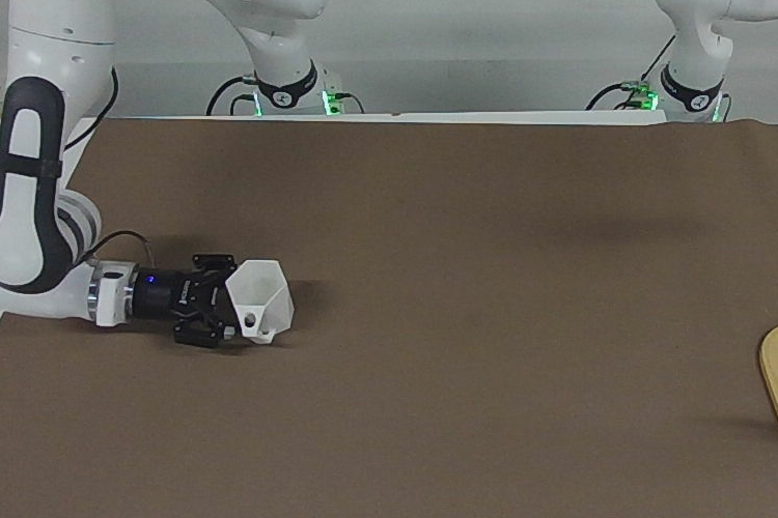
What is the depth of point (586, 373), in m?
0.944
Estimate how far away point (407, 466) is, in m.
0.860
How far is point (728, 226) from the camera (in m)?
1.102
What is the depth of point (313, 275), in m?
1.035
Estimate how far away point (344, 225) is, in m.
1.097
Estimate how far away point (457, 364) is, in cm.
94.8
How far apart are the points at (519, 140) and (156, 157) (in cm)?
67.5
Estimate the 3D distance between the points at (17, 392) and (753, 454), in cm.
103.9
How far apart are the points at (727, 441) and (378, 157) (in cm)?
75.6
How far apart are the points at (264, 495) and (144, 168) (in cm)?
66.2
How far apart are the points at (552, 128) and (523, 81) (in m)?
0.759
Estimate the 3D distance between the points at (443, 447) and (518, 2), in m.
1.277
